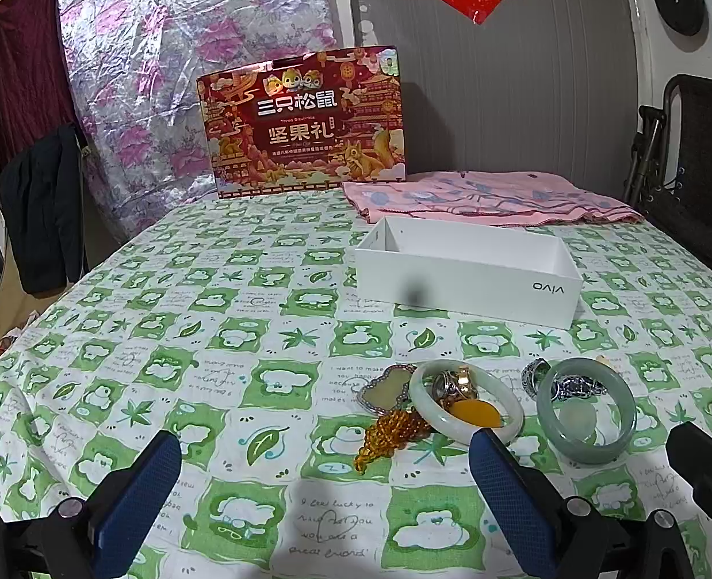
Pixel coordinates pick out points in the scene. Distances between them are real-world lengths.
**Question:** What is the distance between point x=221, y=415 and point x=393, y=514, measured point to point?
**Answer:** 117 mm

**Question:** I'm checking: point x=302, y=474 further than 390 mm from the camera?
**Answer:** no

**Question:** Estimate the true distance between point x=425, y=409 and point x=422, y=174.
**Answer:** 682 mm

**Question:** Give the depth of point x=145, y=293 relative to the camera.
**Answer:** 346 mm

